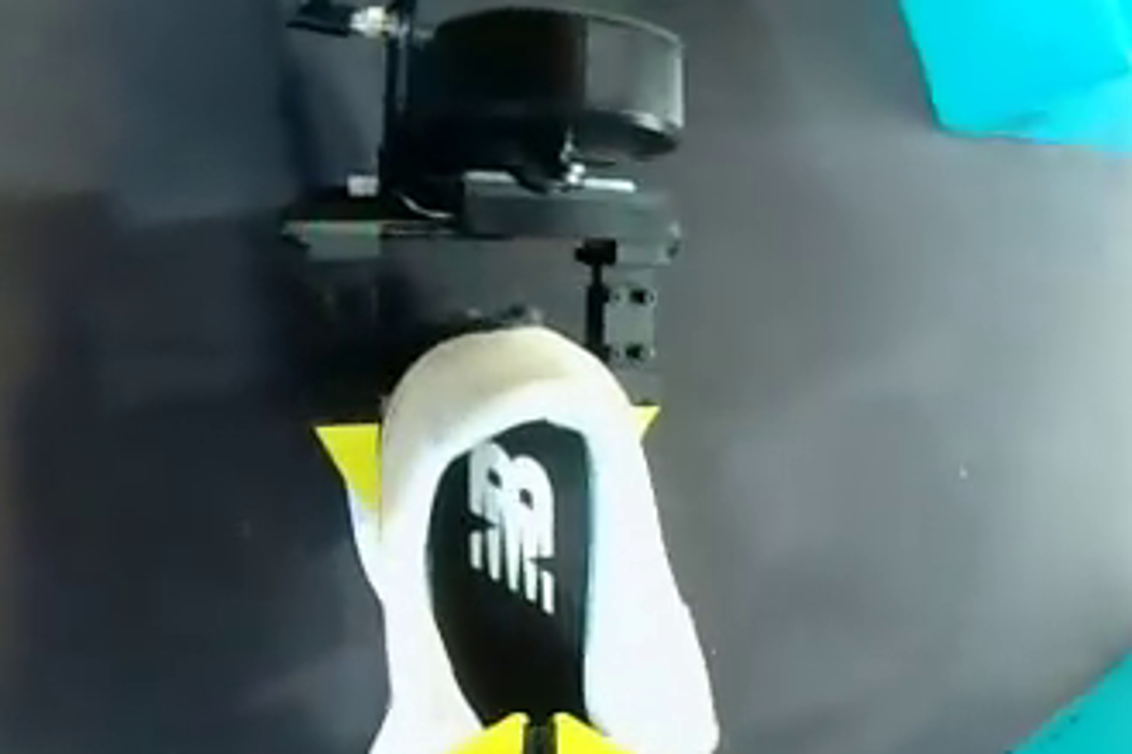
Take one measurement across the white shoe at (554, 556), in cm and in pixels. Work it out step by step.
True span ~ 9.1 cm
Edge pixels: (367, 562), (666, 554)
Span in pixels = sqrt((666 - 367)**2 + (562 - 554)**2) = 299 px
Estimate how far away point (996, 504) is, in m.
0.372
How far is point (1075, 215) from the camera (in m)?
0.393
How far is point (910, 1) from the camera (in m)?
0.331
